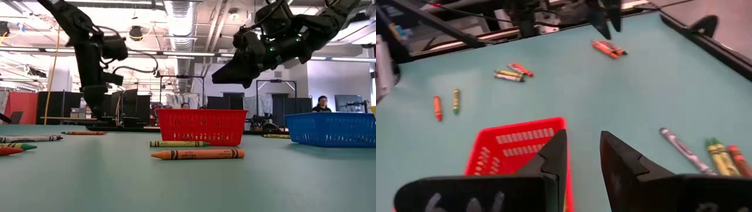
Q: What depth does the camera see the red tray at (x=517, y=149) at? Tell me briefly.
A: Roughly 10.3 inches from the viewpoint.
Q: How should I move — left/right, up/down — so the gripper aims at the red tray at (x=517, y=149)? Tell me briefly.
A: Go 3.1 inches to the left and 3.6 inches down.
